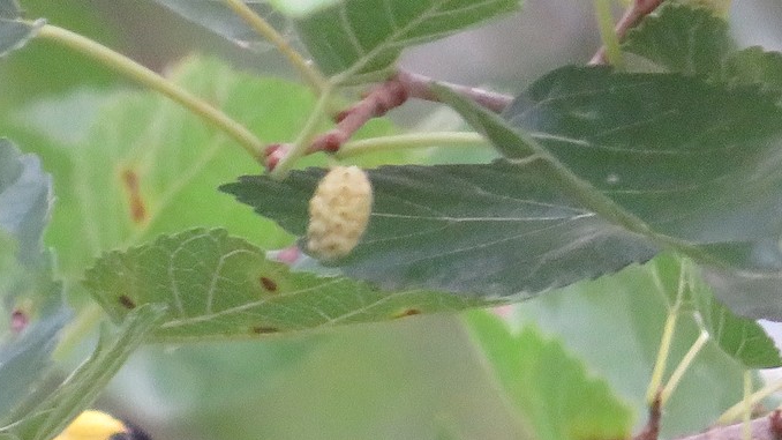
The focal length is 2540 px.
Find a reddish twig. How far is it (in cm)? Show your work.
Pixel: (385, 105)
Opposite edges: (263, 153), (506, 95)
Span in pixels = sqrt((506 - 263)^2 + (153 - 95)^2) = 250 px
Real span ≈ 4.4 cm
Distance from the camera = focal length * real span / span in pixels = 2540 * 4.4 / 250 = 44.7 cm
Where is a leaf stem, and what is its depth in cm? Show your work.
Pixel: (155, 83)
Opposite edges: (44, 22), (261, 144)
Span in pixels = sqrt((261 - 44)^2 + (144 - 22)^2) = 249 px
Real span ≈ 4.5 cm
Distance from the camera = focal length * real span / span in pixels = 2540 * 4.5 / 249 = 45.9 cm
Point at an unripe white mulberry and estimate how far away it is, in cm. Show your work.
Pixel: (338, 213)
Opposite edges: (323, 259), (354, 166)
Span in pixels = sqrt((354 - 323)^2 + (259 - 166)^2) = 98 px
Real span ≈ 1.7 cm
Distance from the camera = focal length * real span / span in pixels = 2540 * 1.7 / 98 = 44.1 cm
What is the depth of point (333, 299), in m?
0.474
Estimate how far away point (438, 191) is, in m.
0.452
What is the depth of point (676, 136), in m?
0.438
